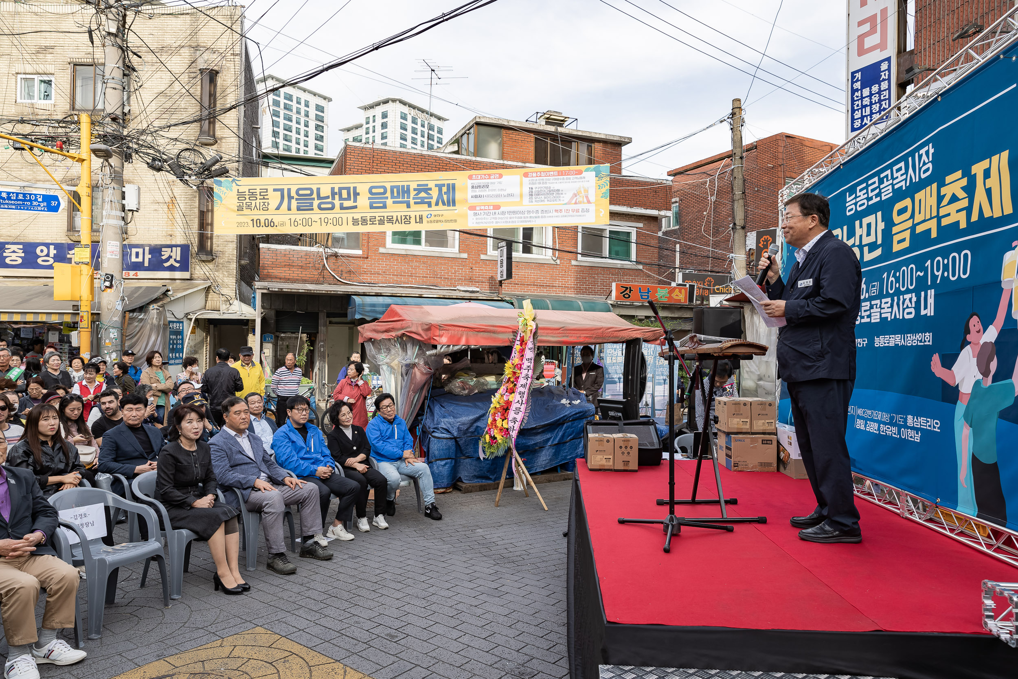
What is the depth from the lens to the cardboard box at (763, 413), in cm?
508.6
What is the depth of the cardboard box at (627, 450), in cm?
525.4
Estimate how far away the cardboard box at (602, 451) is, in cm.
524.6
